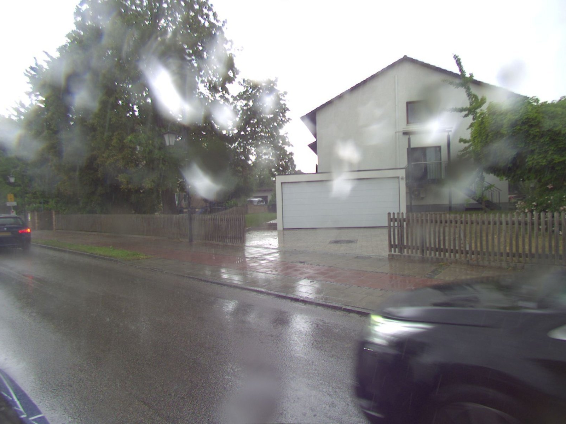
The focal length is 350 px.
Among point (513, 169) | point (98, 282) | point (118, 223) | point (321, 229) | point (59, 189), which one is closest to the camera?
point (513, 169)

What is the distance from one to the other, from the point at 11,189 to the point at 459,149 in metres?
37.7

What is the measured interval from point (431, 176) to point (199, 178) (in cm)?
1360

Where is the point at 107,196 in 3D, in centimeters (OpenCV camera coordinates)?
(-1065, -89, 2149)

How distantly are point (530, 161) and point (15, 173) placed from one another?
3923 cm

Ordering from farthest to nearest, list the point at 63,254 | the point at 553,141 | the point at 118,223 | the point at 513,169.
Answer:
the point at 118,223 → the point at 63,254 → the point at 513,169 → the point at 553,141

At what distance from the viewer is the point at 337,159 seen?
2237cm

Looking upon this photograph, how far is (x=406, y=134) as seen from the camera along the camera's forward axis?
1985 cm

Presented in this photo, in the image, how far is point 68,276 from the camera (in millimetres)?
8714

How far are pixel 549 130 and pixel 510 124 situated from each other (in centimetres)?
92

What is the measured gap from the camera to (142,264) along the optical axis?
399 inches

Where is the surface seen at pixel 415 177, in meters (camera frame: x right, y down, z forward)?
(8.11, -2.06, 21.39)

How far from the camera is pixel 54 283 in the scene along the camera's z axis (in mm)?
7675

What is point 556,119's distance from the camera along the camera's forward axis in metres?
9.16

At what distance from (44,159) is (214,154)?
10637mm

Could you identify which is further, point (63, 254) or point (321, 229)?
point (321, 229)

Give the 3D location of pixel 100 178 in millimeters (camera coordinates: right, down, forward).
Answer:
(-9908, -1751, 19320)

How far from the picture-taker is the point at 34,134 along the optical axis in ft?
65.5

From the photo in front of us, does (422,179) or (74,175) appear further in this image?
(422,179)

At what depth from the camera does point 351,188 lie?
53.7ft

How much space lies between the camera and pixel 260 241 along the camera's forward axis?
1374 centimetres

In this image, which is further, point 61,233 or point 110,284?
point 61,233

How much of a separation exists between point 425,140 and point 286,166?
28.6 ft
